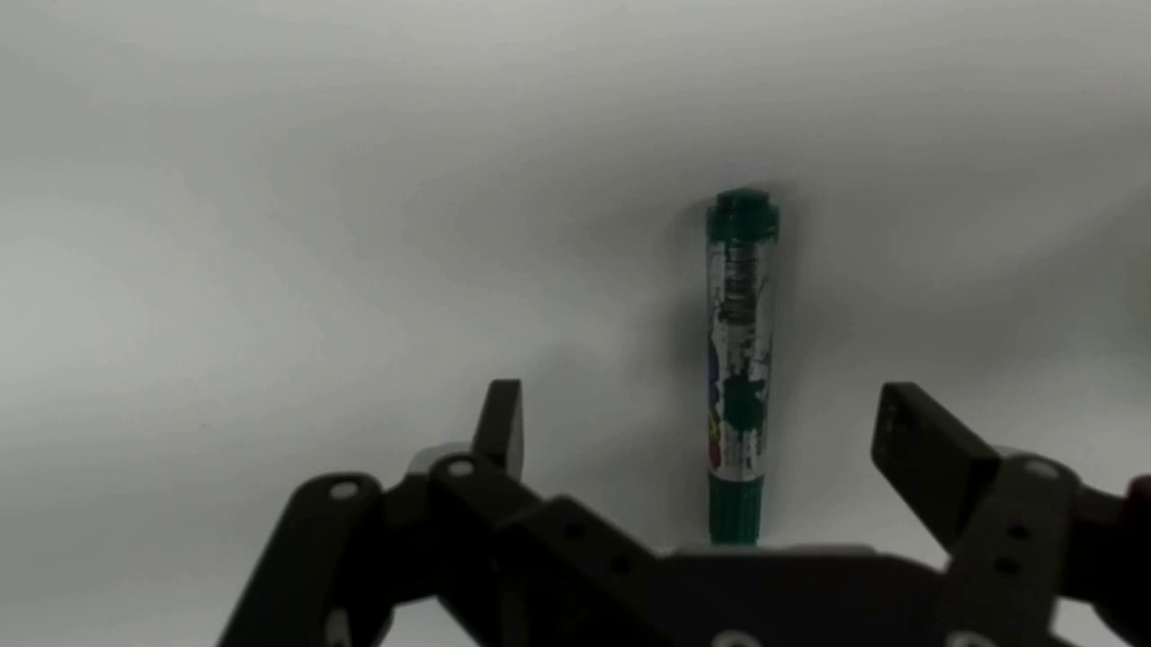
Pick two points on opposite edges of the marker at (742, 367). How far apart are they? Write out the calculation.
Physical span ≈ 1.7 cm
Opposite edges: (708, 367), (769, 367)
Span in pixels = 769 − 708 = 61 px
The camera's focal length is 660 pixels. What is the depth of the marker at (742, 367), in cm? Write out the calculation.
Depth = focal length × physical span / span in pixels = 660 × 1.7 / 61 = 18.4 cm
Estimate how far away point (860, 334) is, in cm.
20.2
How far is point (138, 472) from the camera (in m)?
0.23
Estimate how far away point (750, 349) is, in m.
0.19
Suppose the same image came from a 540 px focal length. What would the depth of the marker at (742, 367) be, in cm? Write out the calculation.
Depth = focal length × physical span / span in pixels = 540 × 1.7 / 61 = 15.0 cm
